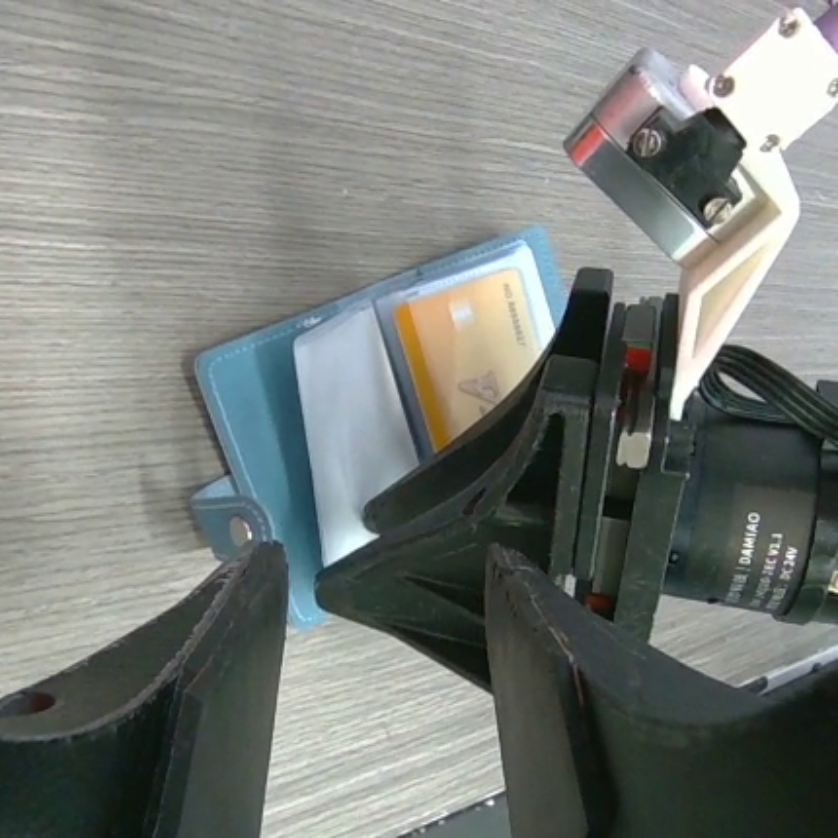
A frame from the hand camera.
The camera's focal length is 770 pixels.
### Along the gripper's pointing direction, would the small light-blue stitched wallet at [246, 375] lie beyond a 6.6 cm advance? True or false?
True.

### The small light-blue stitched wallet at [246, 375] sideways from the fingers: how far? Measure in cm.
Left: 4.8 cm.

